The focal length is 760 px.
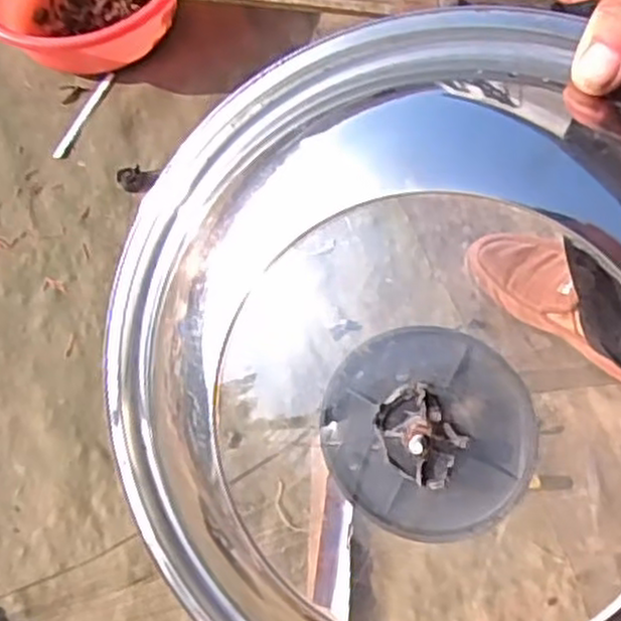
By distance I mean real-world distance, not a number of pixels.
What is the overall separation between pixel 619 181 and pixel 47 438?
2.053ft

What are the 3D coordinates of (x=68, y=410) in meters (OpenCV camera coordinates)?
(-0.236, 0.097, 0.761)

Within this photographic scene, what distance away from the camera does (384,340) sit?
24.6 centimetres

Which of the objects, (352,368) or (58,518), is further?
(58,518)

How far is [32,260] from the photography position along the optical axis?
0.842 m

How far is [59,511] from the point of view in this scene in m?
0.724

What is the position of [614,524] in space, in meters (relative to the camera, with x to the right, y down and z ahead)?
(0.270, 0.190, 0.664)

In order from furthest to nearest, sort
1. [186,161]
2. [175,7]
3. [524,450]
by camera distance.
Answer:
[175,7], [186,161], [524,450]

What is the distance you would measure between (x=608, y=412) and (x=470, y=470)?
522 millimetres

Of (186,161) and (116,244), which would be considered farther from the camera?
(116,244)

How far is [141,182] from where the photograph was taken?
873mm

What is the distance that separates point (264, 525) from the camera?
71.1cm

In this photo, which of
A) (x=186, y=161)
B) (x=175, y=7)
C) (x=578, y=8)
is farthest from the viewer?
(x=175, y=7)

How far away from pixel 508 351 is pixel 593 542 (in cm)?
18.9

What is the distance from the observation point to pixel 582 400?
71.8cm

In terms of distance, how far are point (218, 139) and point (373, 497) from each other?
153 millimetres

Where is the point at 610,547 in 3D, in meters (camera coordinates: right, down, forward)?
(0.262, 0.206, 0.654)

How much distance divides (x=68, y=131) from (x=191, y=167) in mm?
670

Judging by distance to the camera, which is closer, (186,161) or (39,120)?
(186,161)

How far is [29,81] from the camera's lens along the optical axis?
37.44 inches

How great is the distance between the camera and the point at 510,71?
266mm

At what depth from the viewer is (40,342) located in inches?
31.21
